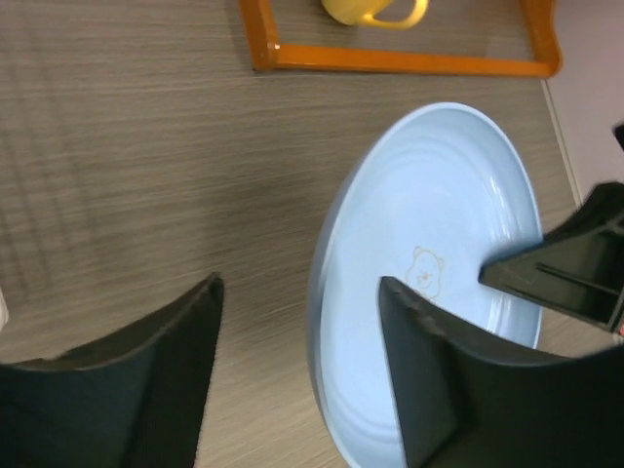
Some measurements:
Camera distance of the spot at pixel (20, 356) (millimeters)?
254 mm
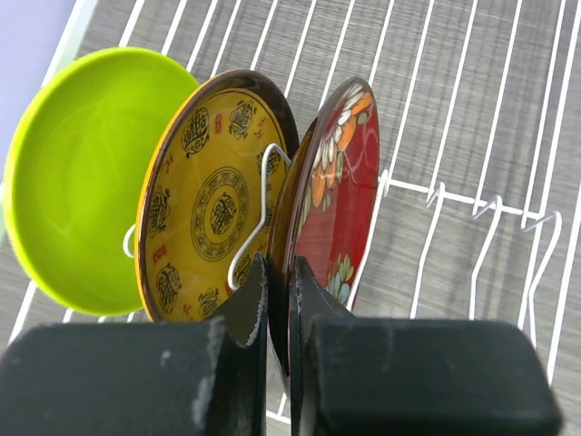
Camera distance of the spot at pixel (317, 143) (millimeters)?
128 mm
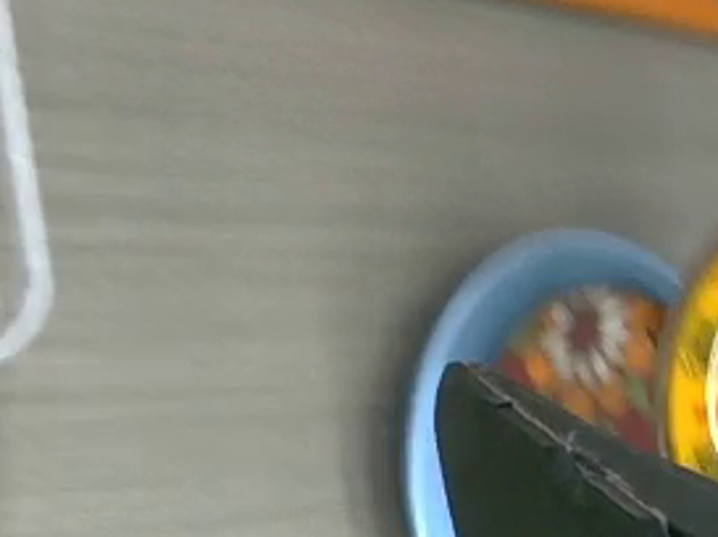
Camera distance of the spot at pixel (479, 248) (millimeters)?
458 mm
